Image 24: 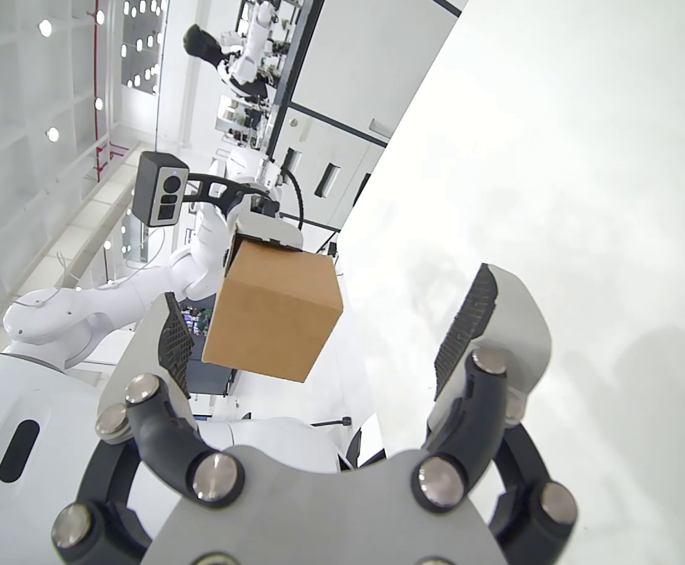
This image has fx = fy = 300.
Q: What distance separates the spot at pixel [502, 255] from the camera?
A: 34 cm
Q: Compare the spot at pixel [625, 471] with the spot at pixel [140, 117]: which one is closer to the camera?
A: the spot at pixel [625, 471]
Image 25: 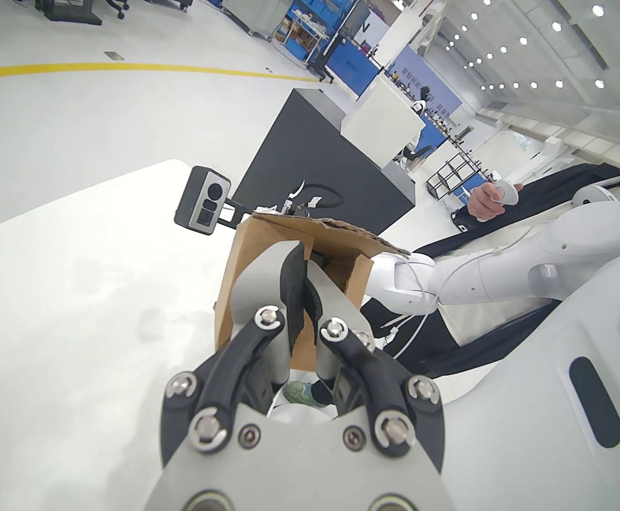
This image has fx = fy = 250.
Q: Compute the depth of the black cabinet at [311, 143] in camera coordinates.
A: 112 cm
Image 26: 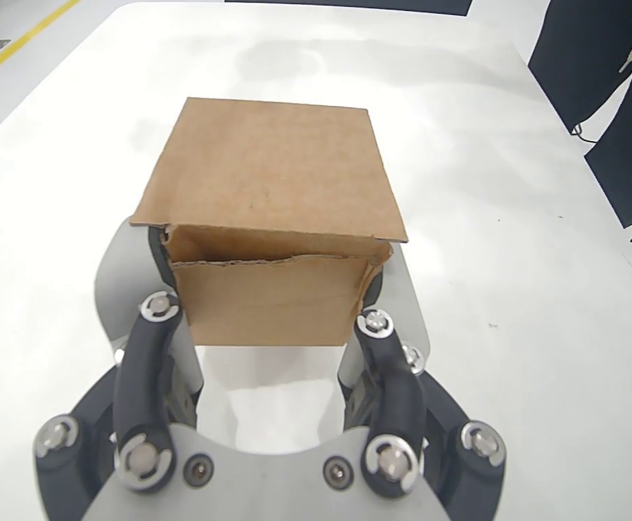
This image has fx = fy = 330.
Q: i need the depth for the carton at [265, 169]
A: 11 cm
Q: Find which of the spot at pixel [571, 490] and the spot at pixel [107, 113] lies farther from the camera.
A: the spot at pixel [107, 113]
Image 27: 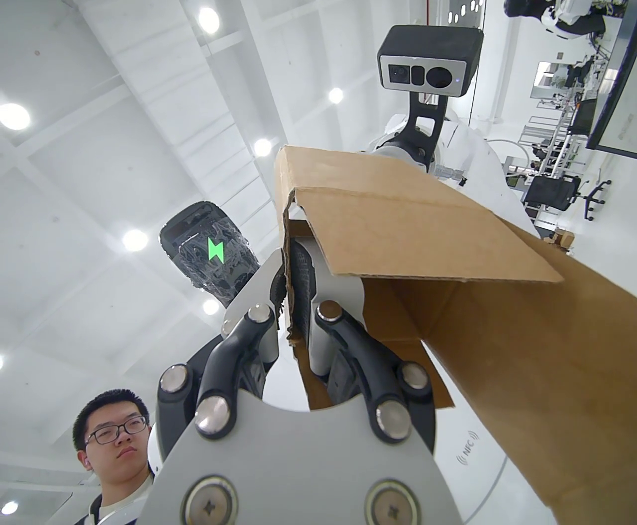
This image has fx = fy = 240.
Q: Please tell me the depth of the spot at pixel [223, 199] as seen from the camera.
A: 331 cm
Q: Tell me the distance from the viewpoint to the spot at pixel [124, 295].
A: 282 cm
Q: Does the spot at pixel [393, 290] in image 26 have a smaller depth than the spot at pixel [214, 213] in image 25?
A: yes
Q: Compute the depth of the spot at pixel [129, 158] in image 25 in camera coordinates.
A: 143 cm
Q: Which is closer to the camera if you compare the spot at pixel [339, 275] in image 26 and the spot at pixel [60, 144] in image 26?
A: the spot at pixel [339, 275] in image 26
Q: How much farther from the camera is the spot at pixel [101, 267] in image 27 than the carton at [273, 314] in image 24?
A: 239 cm
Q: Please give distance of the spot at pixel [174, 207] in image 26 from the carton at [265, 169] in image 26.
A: 3 cm
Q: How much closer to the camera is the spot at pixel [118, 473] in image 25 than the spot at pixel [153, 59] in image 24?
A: 491 cm
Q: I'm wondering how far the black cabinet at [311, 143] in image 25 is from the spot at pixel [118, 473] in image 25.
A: 119 cm
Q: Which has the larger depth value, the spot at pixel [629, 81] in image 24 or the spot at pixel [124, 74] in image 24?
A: the spot at pixel [124, 74] in image 24
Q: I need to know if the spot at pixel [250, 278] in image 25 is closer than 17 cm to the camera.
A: yes
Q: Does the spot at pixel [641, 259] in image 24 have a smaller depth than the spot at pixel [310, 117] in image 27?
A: yes
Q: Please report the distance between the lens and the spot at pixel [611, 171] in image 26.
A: 69 cm
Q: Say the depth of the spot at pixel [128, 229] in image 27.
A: 269 cm
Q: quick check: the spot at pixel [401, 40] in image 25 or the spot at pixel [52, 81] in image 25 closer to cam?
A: the spot at pixel [52, 81] in image 25
